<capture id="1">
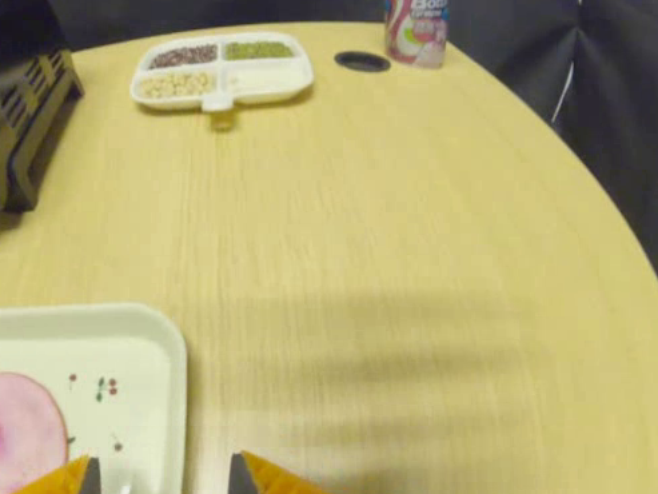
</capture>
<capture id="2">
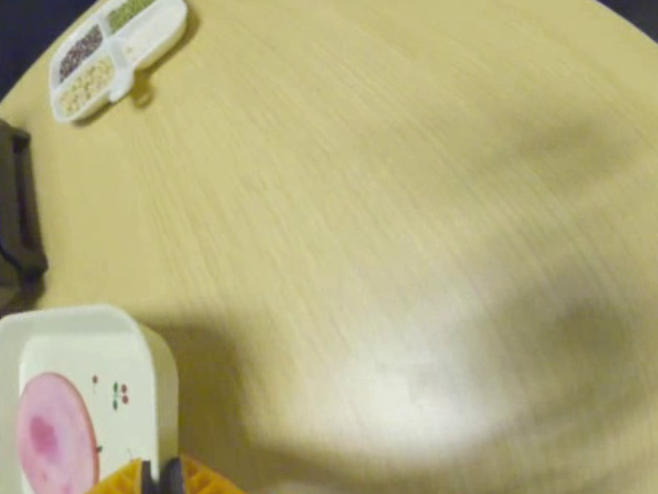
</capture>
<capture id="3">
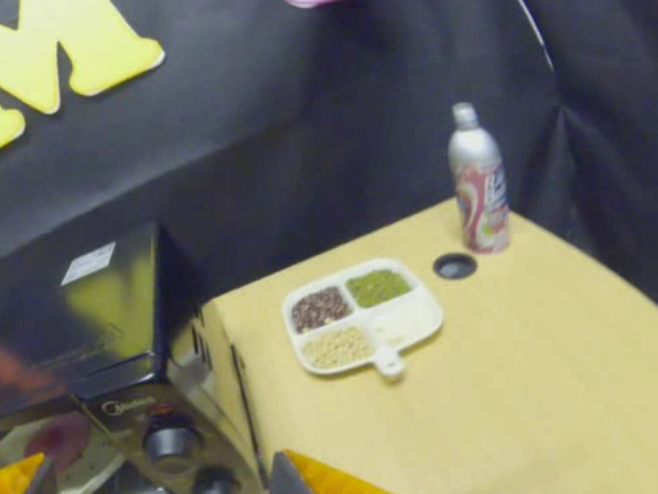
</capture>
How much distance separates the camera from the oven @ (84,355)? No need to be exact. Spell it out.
eight inches
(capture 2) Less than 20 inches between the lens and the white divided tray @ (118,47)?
yes
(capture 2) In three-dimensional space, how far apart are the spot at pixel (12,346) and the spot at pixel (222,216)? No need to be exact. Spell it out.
six inches
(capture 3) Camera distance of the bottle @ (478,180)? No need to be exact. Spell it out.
eighteen inches
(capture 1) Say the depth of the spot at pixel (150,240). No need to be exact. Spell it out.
nine inches
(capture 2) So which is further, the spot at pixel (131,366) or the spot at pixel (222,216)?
the spot at pixel (222,216)
